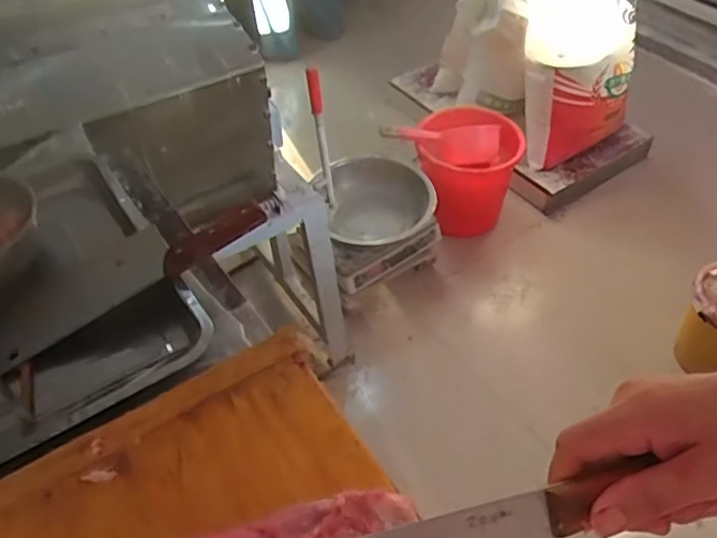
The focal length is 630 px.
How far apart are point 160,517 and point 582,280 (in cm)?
181.4

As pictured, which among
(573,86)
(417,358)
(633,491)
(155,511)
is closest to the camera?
(633,491)

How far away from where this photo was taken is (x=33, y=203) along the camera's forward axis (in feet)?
2.520

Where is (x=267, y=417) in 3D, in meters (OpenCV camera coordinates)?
(-0.080, 0.131, 0.563)

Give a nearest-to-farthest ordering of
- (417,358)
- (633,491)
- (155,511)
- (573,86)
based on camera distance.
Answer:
(633,491) < (155,511) < (417,358) < (573,86)

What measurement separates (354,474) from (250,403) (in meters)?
0.121

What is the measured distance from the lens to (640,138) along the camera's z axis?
240.4 cm

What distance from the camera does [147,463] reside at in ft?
1.781

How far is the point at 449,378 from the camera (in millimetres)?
1830

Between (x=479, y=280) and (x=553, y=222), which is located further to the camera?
(x=553, y=222)

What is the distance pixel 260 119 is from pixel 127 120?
0.244 metres

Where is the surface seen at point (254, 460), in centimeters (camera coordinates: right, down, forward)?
(-8.7, 16.2, 54.0)

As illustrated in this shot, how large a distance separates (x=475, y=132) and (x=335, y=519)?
1.581 metres

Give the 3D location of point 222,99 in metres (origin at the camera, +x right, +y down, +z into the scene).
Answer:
(-0.220, -0.277, 1.041)

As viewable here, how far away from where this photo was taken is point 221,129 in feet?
3.635

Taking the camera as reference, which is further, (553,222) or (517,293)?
(553,222)

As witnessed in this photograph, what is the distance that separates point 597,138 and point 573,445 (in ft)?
6.997

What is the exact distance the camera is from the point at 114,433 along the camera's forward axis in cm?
55.4

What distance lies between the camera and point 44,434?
22.33 inches

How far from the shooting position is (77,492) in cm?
52.8

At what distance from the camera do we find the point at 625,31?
1952 mm

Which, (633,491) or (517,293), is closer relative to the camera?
(633,491)

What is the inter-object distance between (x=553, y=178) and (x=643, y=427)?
1995mm
